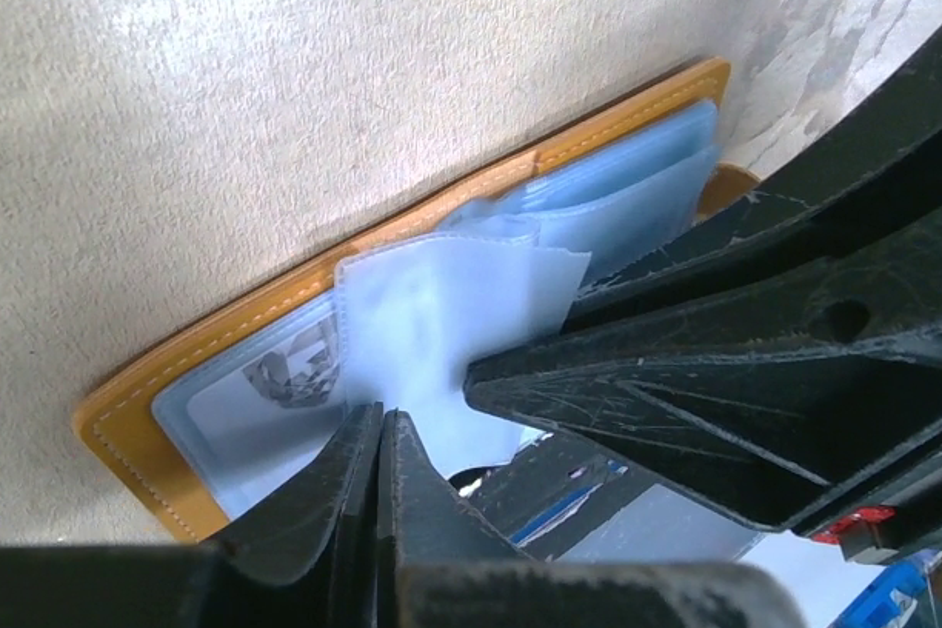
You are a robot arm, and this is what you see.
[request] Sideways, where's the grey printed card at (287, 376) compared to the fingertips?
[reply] Approximately 18 mm left.
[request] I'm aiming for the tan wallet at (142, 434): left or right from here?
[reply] Hmm, left.
